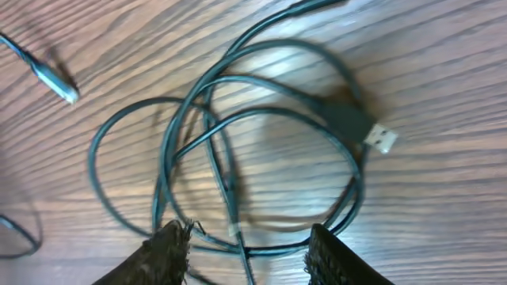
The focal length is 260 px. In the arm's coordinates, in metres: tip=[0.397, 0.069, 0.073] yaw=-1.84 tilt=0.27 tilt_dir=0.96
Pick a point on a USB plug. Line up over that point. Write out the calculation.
USB plug: at (383, 138)
Where the gripper would land: (282, 155)
Gap right in the picture ≈ 0.056 m
Gap up in the picture ≈ 0.019 m
Picture right, in the arm's axes = (cos(yaw), sin(yaw)) = (cos(-1.84), sin(-1.84)) = (-0.266, -0.964)
Picture up, in the arm's axes = (-sin(yaw), cos(yaw)) = (0.964, -0.266)
Move = gap right * picture right + gap up * picture up = 0.056 * (-0.266, -0.964) + 0.019 * (0.964, -0.266) = (0.003, -0.059) m
Target = tip + move = (0.397, 0.069) + (0.003, -0.059) = (0.400, 0.010) m
Length of the move = sqrt(0.003^2 + (-0.059)^2) = 0.059 m
Lined up already (within 0.02 m)? 0.059 >= 0.02, so no
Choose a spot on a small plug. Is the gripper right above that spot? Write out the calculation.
Small plug: at (59, 85)
Where the gripper would land: (282, 155)
Gap right in the picture ≈ -0.177 m
Gap up in the picture ≈ 0.038 m
Picture right, in the arm's axes = (cos(yaw), sin(yaw)) = (cos(-1.84), sin(-1.84)) = (-0.266, -0.964)
Picture up, in the arm's axes = (-sin(yaw), cos(yaw)) = (0.964, -0.266)
Move = gap right * picture right + gap up * picture up = -0.177 * (-0.266, -0.964) + 0.038 * (0.964, -0.266) = (0.084, 0.161) m
Target = tip + move = (0.397, 0.069) + (0.084, 0.161) = (0.481, 0.230) m
Length of the move = sqrt(0.084^2 + 0.161^2) = 0.182 m
Lined up (within 0.02 m)? 0.182 >= 0.02, so no
